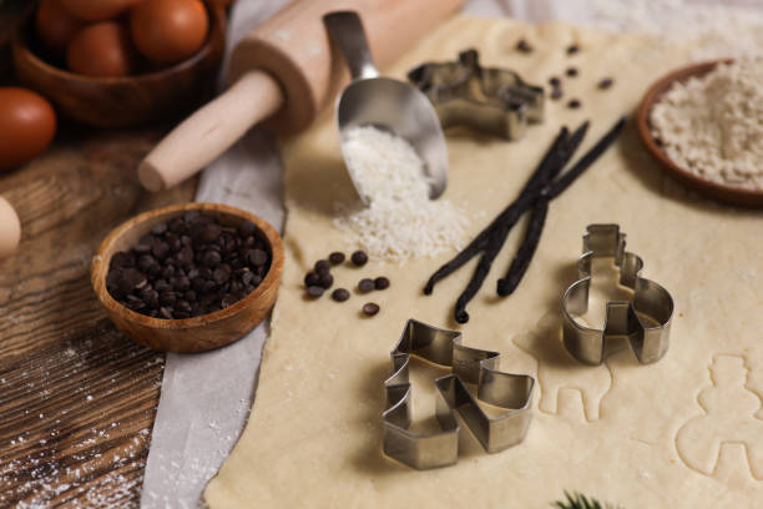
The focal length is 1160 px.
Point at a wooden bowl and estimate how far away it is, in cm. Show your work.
Position in the image: (202, 323)
Edges: (92, 286), (277, 288)
Size in pixels = √((277 − 92)² + (288 − 286)²) = 185 px
Real size ≈ 8.5 cm
Depth = focal length × real size / size in pixels = 1160 × 8.5 / 185 = 53.3 cm
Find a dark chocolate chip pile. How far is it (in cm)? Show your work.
Position in the image: (188, 267)
Edges: (106, 286), (268, 250)
Size in pixels = √((268 − 106)² + (286 − 250)²) = 166 px
Real size ≈ 7.9 cm
Depth = focal length × real size / size in pixels = 1160 × 7.9 / 166 = 55.2 cm
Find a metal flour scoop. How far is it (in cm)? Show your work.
Position in the image: (385, 104)
Edges: (326, 16), (443, 191)
Size in pixels = √((443 − 326)² + (191 − 16)²) = 211 px
Real size ≈ 11.4 cm
Depth = focal length × real size / size in pixels = 1160 × 11.4 / 211 = 62.7 cm
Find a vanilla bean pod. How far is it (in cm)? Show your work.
Position in the image: (516, 215)
Edges: (454, 315), (584, 122)
Size in pixels = √((584 − 454)² + (315 − 122)²) = 233 px
Real size ≈ 12.1 cm
Depth = focal length × real size / size in pixels = 1160 × 12.1 / 233 = 60.2 cm
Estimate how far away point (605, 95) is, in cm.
68.5
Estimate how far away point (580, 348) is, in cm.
52.1
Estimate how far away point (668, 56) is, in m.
0.709
